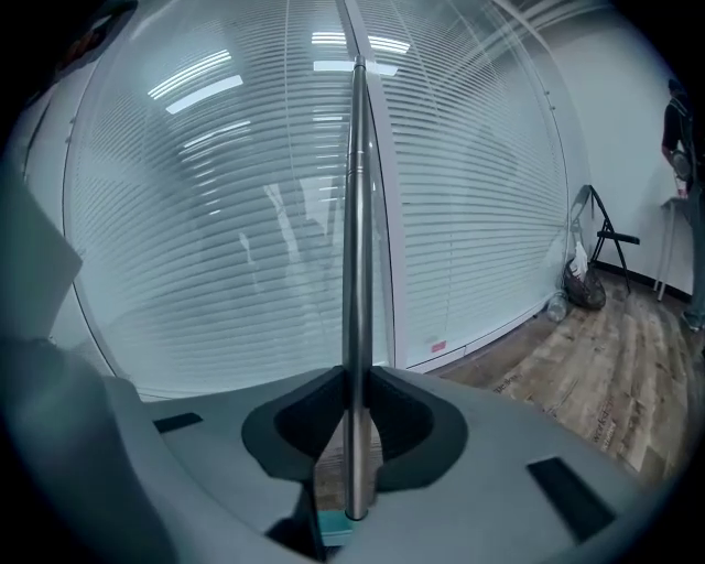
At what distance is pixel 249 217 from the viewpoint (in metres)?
0.24

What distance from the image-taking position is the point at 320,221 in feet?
0.88

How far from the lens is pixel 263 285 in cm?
28.1

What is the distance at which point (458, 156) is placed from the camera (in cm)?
26.9

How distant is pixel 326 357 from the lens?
0.35m

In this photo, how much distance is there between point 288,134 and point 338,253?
0.23 metres

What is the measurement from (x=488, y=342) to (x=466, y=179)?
50.4cm

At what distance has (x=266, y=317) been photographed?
29.9 centimetres

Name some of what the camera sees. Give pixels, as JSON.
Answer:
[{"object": "folding chair", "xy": [604, 238]}, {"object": "bag", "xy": [583, 284]}, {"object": "handle", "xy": [356, 253]}]

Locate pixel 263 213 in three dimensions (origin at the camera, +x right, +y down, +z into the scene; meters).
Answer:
(-0.151, -0.116, 0.245)

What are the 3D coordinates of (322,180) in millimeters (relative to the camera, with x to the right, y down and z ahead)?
(-53, -170, 247)

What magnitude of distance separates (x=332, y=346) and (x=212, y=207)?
1.163 feet

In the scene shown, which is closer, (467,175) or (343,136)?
(343,136)

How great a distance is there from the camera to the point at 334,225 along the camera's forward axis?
275mm

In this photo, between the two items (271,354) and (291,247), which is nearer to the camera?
(291,247)

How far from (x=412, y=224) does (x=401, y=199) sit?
50mm

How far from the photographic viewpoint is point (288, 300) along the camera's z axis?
0.30m
